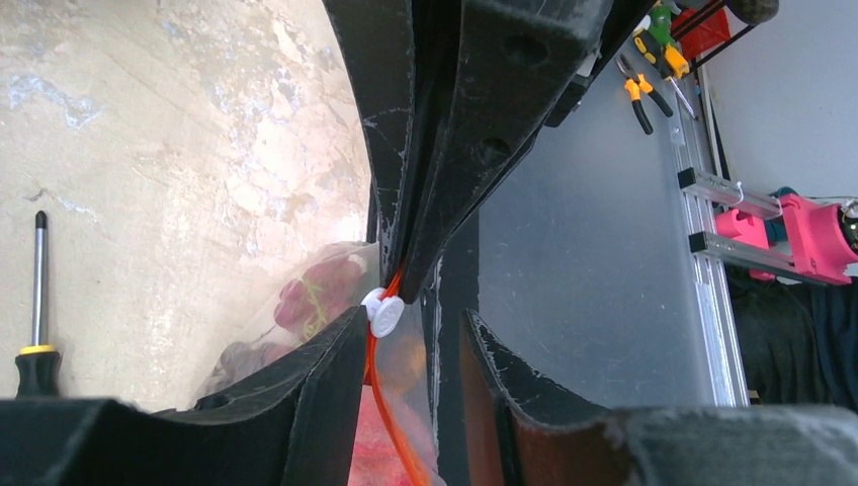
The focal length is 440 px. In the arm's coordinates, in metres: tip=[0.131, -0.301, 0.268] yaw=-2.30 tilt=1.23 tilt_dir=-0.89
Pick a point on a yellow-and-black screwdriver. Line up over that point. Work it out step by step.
Yellow-and-black screwdriver: at (36, 361)
Where the gripper would land: (399, 323)
Error right in the image ≈ -0.164 m
Error up in the image ≈ -0.004 m
Image right, in the arm's axes = (cos(yaw), sin(yaw)) = (cos(-2.30), sin(-2.30)) = (-0.666, -0.746)
Image up, in the arm's axes = (-sin(yaw), cos(yaw)) = (0.746, -0.666)
Move = error right × image right + error up × image up = -0.164 × (-0.666, -0.746) + (-0.004) × (0.746, -0.666) = (0.106, 0.125) m
Goal = tip + move = (0.131, -0.301) + (0.106, 0.125) = (0.237, -0.176) m
Length of the move = √(0.106² + 0.125²) = 0.164 m
Lined up before the move (within 0.02 m)? 0.164 ≥ 0.02, so no
